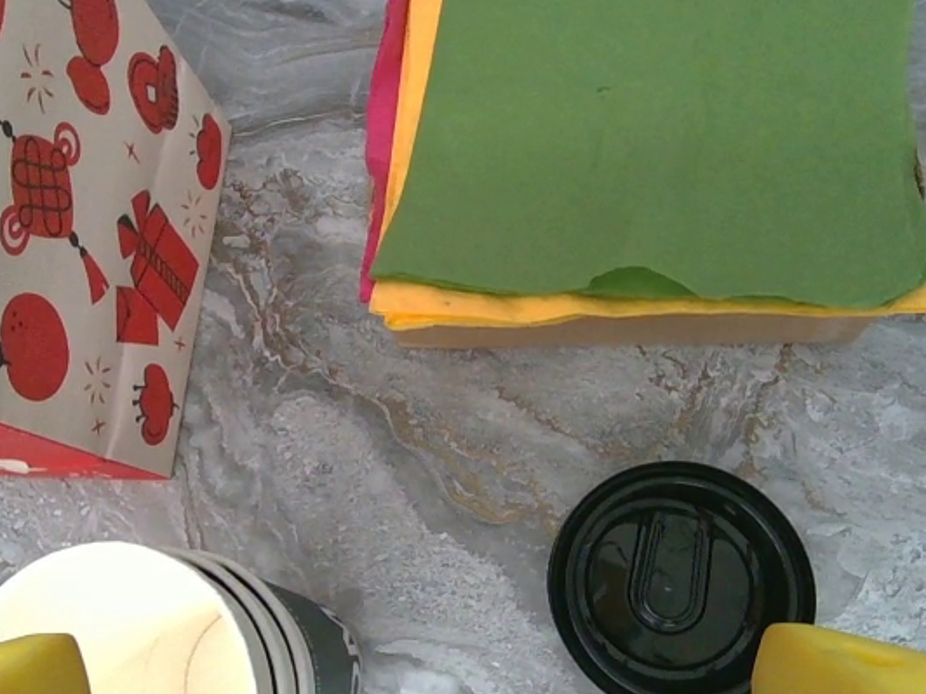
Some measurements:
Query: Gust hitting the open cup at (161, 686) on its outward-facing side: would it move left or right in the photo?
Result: right
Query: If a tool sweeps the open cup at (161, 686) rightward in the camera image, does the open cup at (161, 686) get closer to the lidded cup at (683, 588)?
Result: yes
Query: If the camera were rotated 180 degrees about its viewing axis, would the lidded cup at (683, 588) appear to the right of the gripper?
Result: no
